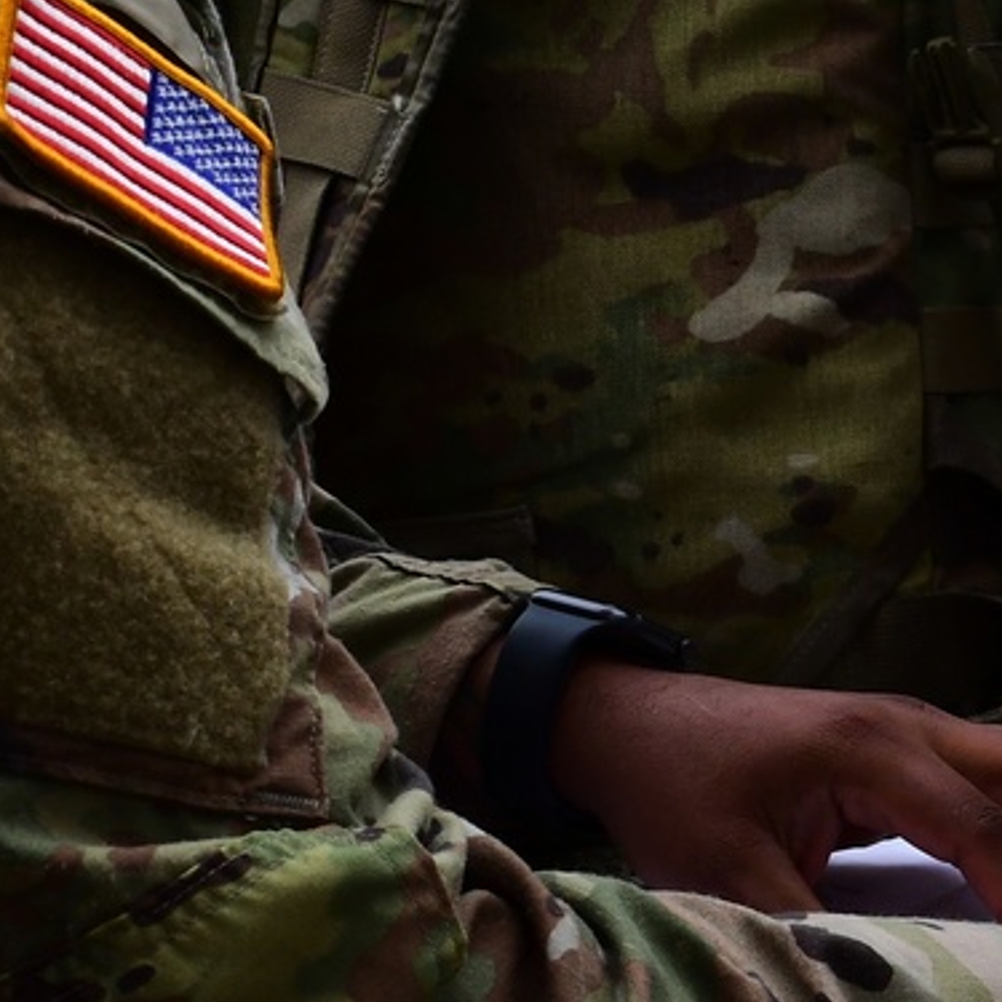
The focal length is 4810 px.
Find the depth of the dark blue wristband. Answer in a sentence. Answer: It's 4.4 feet away.
